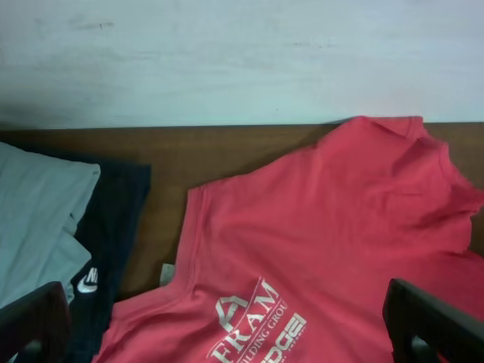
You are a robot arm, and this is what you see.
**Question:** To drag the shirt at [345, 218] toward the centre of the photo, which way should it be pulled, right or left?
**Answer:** left

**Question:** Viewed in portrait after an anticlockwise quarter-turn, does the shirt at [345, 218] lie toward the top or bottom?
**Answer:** top

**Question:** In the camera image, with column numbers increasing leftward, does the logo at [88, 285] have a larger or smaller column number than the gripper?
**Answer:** larger

